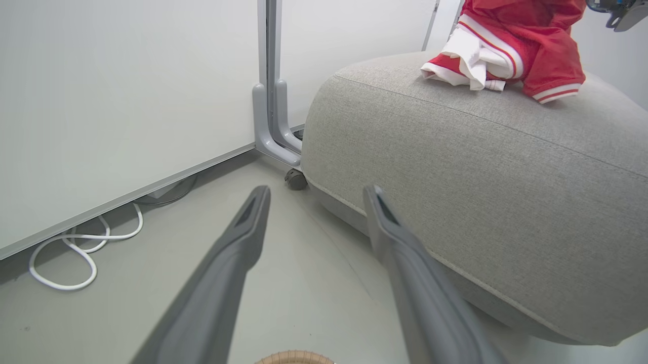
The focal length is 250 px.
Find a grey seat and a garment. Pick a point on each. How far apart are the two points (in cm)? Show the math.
Grey seat: pixel (509, 173), depth ≈ 28.3 cm
Garment: pixel (512, 44), depth ≈ 30.6 cm
Offset in the image plane ≈ 16.9 cm
Depth offset = 30.6 − 28.3 = 2.3 cm
Straight-line distance = √(offset in the image plane² + depth offset²) = √(16.9² + 2.3²) = 17.1 cm
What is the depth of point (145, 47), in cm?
40.5
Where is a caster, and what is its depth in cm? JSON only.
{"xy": [295, 178], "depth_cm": 66.3}
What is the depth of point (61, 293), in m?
0.39
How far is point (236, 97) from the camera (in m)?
0.60
